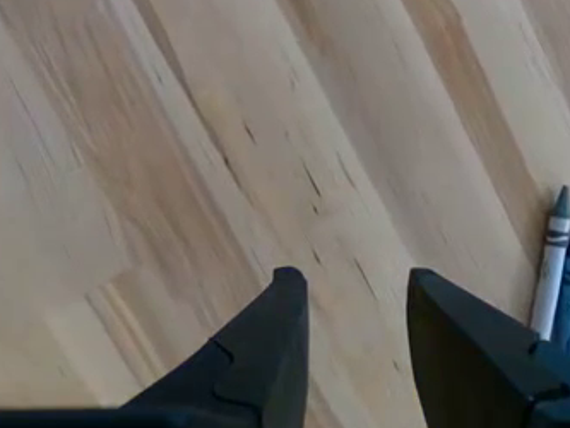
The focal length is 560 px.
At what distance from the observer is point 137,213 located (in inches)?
8.33

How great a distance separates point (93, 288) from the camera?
8.41 inches

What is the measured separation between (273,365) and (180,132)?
6.12 inches

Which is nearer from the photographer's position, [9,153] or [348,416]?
[9,153]

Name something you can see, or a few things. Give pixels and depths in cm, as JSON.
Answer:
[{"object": "table", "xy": [355, 317], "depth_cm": 22.5}]

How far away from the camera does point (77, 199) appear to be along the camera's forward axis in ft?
0.685

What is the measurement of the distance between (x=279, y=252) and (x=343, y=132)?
0.053m

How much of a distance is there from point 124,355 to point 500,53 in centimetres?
19.0

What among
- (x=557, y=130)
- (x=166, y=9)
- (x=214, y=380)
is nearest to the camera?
(x=214, y=380)

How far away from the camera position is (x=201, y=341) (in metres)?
0.220

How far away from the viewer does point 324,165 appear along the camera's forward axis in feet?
0.708

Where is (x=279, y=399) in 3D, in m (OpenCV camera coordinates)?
(-0.001, 0.022, 0.065)

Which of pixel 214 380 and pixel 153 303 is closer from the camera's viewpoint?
pixel 214 380

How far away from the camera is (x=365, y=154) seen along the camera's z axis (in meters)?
0.217

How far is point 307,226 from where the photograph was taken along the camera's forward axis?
218mm

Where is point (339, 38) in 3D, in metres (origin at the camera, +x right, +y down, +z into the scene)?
(0.021, -0.067, 0.210)

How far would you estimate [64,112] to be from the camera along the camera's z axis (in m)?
0.204

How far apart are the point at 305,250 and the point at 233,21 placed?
0.092 meters
